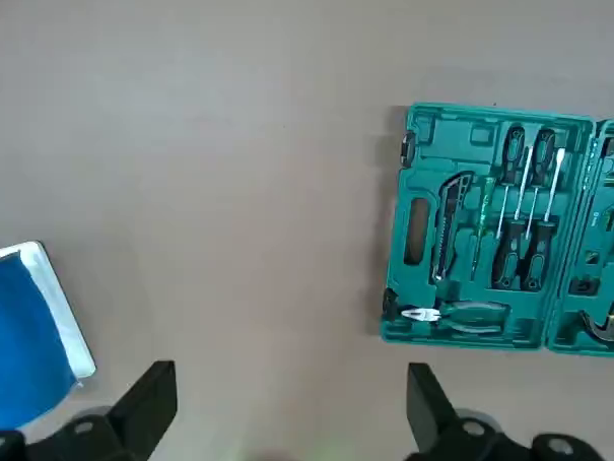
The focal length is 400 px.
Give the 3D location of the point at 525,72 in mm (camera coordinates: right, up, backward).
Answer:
(303, 219, -542)

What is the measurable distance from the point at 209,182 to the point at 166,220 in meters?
0.09

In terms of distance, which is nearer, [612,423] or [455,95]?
[455,95]

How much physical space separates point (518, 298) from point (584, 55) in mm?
352

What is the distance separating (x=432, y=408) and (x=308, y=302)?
0.53 m

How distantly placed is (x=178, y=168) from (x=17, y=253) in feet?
0.91

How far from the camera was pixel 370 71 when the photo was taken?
0.55 meters

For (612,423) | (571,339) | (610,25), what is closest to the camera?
(610,25)

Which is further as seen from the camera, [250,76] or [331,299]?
[331,299]

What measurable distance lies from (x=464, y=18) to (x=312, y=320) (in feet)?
1.60

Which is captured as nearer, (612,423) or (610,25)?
(610,25)

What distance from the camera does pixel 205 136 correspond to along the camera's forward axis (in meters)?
0.57

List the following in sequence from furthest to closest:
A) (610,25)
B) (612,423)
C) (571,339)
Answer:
(612,423) → (571,339) → (610,25)

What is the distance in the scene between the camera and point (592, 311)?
586 millimetres

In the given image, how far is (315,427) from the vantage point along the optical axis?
2.234ft

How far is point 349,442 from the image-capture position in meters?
0.69

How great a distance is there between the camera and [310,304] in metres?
0.63

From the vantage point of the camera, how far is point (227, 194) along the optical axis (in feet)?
1.95

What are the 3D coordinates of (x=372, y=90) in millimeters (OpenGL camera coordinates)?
(93, 195, -554)

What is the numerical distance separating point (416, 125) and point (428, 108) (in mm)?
27

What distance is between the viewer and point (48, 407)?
1.864ft

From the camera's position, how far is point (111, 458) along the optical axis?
0.08 metres

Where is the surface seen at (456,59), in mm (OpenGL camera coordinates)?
(206, 236, -542)
